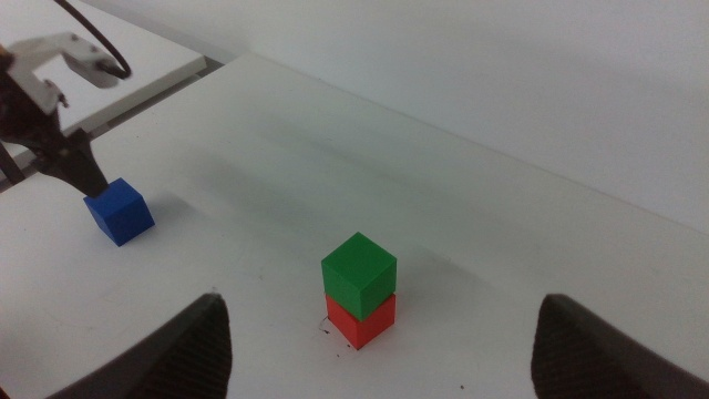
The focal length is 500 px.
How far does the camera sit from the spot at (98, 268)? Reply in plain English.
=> The spot at (98, 268) lies at roughly 57.7 cm from the camera.
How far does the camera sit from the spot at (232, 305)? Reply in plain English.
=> The spot at (232, 305) lies at roughly 54.3 cm from the camera.
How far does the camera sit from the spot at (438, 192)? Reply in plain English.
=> The spot at (438, 192) lies at roughly 67.0 cm from the camera.
